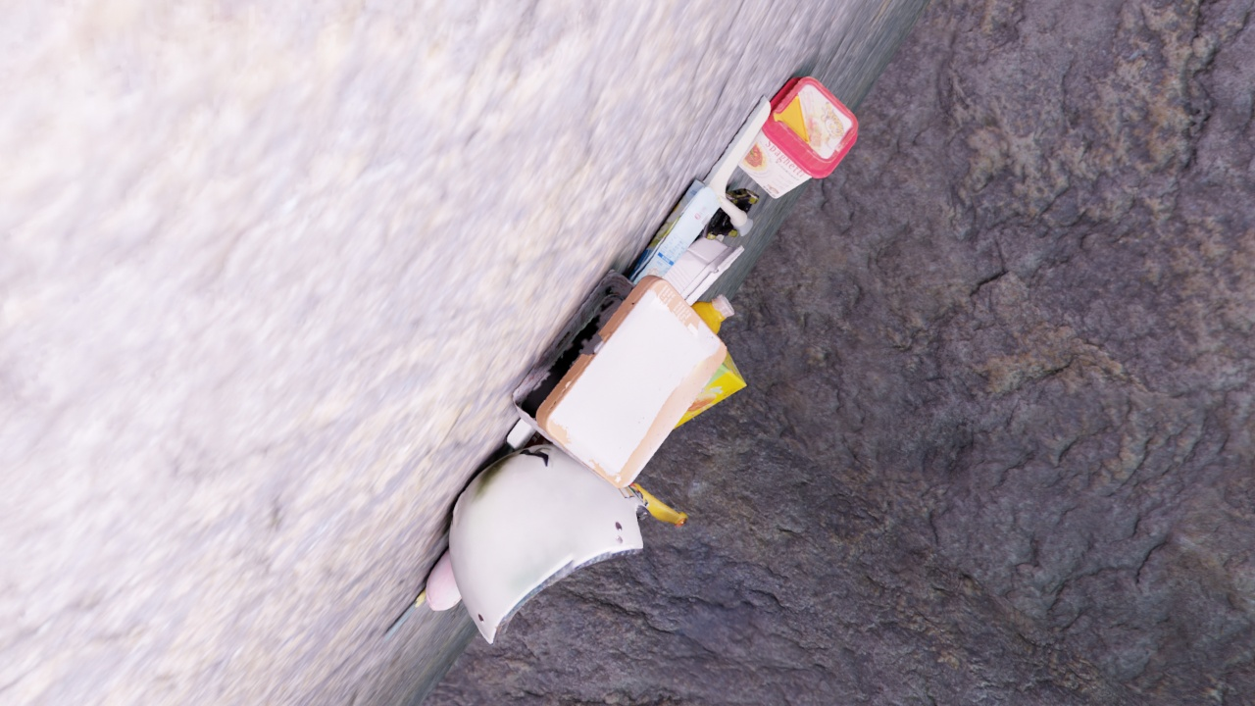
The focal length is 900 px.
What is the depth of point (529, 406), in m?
1.011
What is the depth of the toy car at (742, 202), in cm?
126.9
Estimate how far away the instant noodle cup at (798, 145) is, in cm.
117.4
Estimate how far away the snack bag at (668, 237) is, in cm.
102.4
